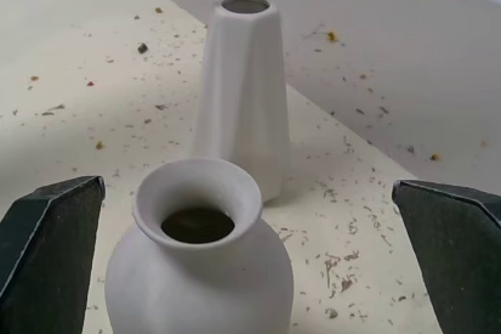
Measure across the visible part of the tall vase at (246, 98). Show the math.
True size ≈ 5.7 cm
Opposite edges: (200, 98), (285, 98)
Size in pixels = 285 − 200 = 85 px
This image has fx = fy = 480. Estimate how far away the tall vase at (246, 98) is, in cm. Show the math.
Depth = focal length × true size ÷ size in pixels = 480 × 5.7 ÷ 85 = 32.2 cm
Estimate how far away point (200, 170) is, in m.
0.191
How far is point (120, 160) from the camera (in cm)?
39.9
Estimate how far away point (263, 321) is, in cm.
17.7
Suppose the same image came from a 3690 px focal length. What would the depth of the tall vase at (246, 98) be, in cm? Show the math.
Depth = focal length × true size ÷ size in pixels = 3690 × 5.7 ÷ 85 = 247.4 cm
